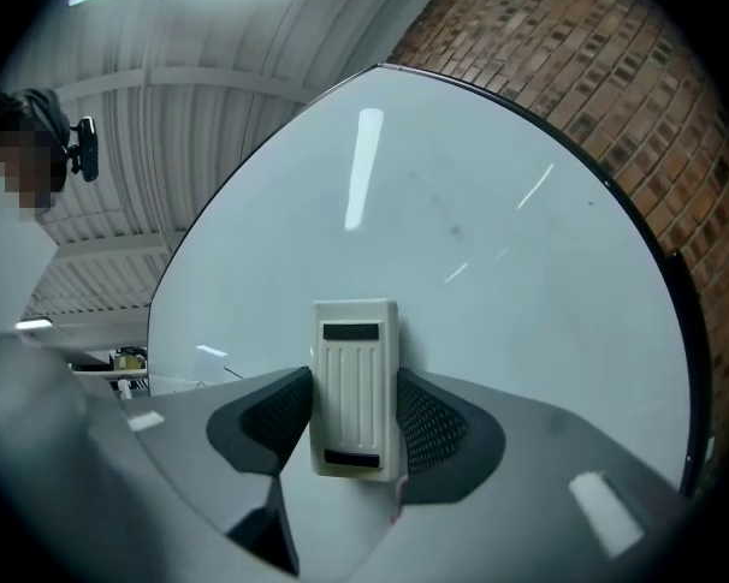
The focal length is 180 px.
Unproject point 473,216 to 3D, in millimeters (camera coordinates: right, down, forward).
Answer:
(81, -54, 117)

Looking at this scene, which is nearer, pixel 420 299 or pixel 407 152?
pixel 420 299

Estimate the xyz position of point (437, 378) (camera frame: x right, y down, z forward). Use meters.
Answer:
(0.040, 0.047, 0.091)

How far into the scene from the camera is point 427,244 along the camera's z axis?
12.8cm

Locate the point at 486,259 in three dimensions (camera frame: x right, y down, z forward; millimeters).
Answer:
(83, -21, 110)

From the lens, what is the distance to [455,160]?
13.0 centimetres

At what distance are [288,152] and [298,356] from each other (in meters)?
0.32

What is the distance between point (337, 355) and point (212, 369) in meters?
0.23

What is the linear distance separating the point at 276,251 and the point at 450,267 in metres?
0.18

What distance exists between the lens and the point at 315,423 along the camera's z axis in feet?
0.33

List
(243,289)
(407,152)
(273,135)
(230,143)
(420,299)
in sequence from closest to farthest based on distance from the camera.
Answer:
1. (420,299)
2. (407,152)
3. (243,289)
4. (273,135)
5. (230,143)

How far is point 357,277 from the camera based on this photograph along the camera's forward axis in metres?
0.14

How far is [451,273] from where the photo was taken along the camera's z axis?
0.386 feet

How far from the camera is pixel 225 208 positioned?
0.974ft

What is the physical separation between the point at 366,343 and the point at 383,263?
64 millimetres

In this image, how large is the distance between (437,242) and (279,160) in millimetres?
300

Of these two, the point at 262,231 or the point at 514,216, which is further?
the point at 262,231

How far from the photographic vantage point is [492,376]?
9.6cm

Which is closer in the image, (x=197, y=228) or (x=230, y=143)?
(x=197, y=228)

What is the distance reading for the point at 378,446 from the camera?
0.09m

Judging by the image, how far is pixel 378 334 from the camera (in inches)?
4.07

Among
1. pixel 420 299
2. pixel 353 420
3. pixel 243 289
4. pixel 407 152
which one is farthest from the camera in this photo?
pixel 243 289

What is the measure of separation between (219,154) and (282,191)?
1.55 metres
